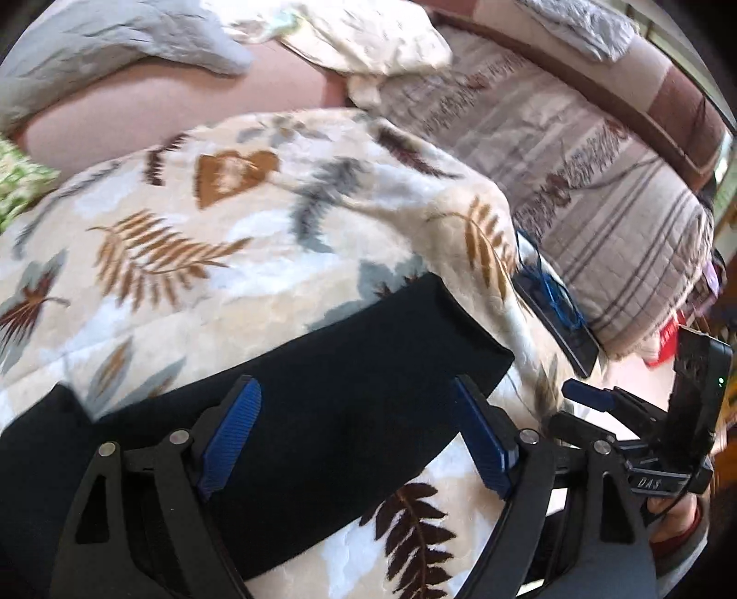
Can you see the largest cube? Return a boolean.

False

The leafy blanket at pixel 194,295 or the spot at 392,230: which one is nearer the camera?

The leafy blanket at pixel 194,295

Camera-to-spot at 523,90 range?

13.3 in

